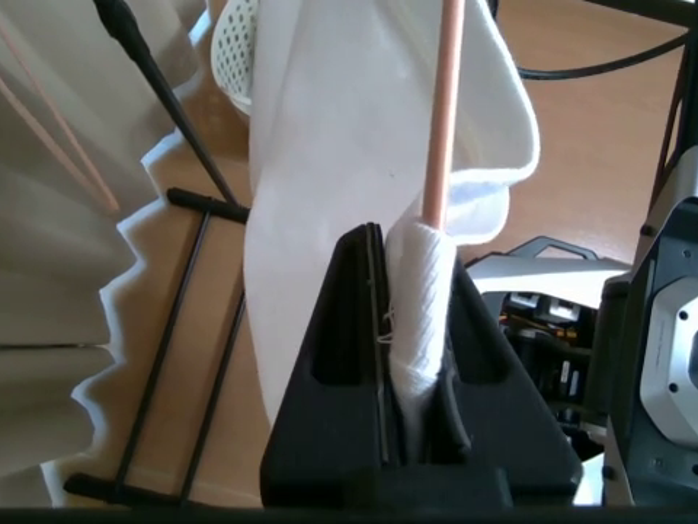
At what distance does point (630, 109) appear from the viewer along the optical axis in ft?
4.552

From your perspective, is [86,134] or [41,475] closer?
[86,134]

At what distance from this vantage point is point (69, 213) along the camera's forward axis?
99.0cm

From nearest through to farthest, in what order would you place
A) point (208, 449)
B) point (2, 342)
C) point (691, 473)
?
point (691, 473) → point (2, 342) → point (208, 449)

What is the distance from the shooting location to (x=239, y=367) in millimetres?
1232

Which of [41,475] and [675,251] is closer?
[675,251]

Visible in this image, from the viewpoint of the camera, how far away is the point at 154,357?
122.3cm

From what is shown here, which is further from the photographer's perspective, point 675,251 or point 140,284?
point 140,284

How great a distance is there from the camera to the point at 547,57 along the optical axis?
4.621ft

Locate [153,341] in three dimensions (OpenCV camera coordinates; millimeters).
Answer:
(-506, 206, 1233)

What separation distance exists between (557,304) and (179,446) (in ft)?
3.249

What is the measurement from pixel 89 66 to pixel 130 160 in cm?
26.7

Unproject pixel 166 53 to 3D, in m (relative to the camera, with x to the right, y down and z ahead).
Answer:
(-0.454, -0.521, 1.181)

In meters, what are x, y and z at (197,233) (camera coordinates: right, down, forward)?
(-0.409, -0.077, 1.285)

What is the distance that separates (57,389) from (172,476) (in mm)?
349

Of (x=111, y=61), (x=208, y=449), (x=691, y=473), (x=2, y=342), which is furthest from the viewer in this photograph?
(x=208, y=449)

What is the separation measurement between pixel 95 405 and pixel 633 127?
1.682m

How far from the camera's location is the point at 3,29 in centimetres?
66.2

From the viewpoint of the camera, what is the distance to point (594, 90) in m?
1.396

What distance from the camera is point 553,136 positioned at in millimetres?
1368

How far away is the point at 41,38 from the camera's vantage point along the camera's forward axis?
0.781 metres

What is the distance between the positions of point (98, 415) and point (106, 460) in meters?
0.113

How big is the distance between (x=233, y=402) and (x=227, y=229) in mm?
459
